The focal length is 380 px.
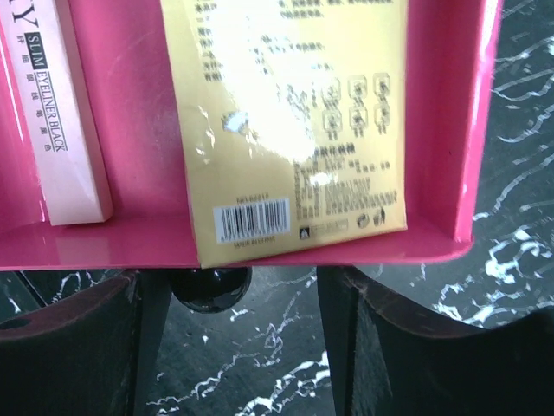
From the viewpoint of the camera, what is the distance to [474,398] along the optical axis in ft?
0.156

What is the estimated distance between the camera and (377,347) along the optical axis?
7.5cm

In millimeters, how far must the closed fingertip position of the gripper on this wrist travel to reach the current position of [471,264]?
204

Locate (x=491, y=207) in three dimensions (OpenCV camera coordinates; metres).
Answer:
(0.151, 0.000, 0.270)

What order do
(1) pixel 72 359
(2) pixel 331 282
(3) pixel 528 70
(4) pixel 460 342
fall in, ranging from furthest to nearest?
1. (3) pixel 528 70
2. (2) pixel 331 282
3. (1) pixel 72 359
4. (4) pixel 460 342

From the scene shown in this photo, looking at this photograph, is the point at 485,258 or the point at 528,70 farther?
the point at 485,258

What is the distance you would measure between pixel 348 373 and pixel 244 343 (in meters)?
0.213

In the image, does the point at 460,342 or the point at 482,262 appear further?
the point at 482,262

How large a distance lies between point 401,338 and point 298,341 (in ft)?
0.810

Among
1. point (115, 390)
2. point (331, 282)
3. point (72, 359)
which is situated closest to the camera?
point (72, 359)

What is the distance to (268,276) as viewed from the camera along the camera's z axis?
0.285m

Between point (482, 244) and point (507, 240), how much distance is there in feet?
0.058

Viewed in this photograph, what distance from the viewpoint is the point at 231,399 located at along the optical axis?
1.006 ft

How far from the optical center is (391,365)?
6.7 centimetres

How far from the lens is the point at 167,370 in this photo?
304 millimetres

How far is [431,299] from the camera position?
285 millimetres

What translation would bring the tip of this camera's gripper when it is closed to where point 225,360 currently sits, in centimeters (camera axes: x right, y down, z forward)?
(-2.8, 10.4, 15.1)

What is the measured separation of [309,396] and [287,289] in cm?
9.5

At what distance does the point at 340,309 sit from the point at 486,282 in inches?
8.79

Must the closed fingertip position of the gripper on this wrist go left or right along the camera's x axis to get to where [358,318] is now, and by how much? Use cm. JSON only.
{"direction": "right", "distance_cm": 3.2}

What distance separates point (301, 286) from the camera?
28.6cm

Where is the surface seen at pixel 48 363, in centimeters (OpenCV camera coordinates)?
(-3.8, 2.6, 6.0)

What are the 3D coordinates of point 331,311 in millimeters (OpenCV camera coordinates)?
(17, 32, 118)

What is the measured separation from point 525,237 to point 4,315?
41.2 cm

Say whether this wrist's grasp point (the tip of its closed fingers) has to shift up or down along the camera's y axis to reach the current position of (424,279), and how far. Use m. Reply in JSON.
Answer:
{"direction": "down", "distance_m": 0.034}

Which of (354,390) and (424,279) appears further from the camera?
(424,279)

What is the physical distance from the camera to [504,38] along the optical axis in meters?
0.248
